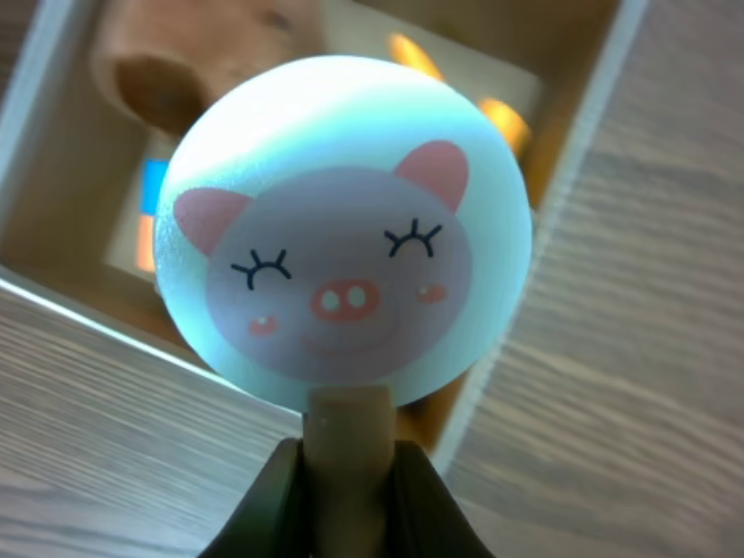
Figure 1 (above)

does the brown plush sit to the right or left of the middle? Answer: left
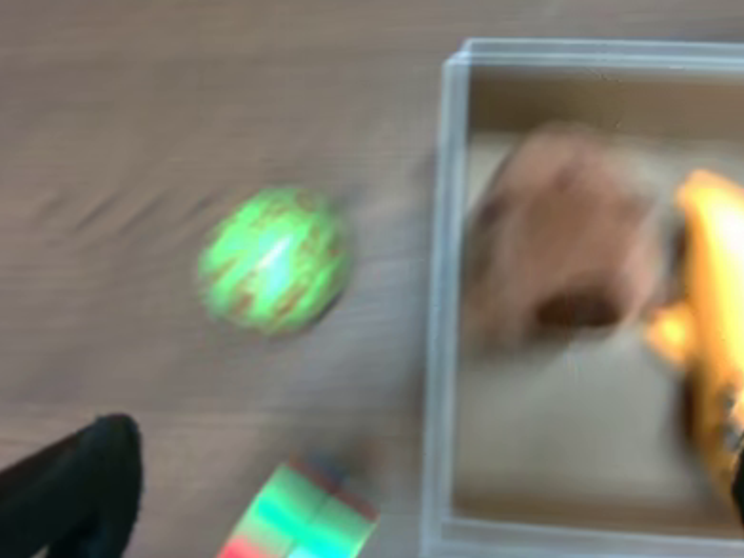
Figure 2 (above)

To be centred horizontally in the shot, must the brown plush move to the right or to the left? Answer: left
